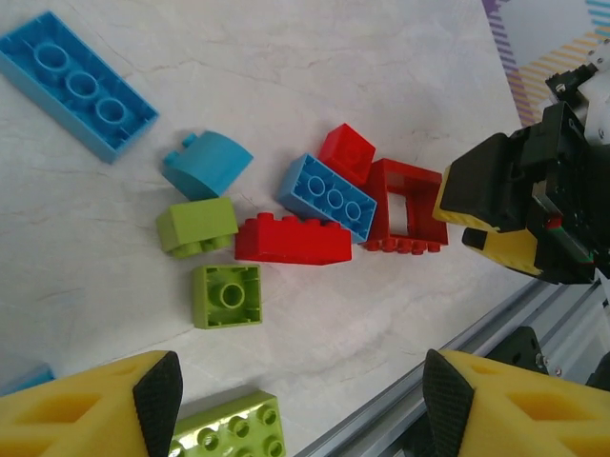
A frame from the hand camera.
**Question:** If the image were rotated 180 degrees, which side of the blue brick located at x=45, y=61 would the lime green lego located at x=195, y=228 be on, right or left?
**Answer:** left

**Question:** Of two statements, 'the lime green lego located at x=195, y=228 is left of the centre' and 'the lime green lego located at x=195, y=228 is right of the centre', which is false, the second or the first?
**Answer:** the second

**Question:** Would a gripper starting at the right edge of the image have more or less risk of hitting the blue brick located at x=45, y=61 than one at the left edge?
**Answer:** less

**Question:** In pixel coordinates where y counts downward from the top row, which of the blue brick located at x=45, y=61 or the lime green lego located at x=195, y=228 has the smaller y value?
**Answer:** the blue brick

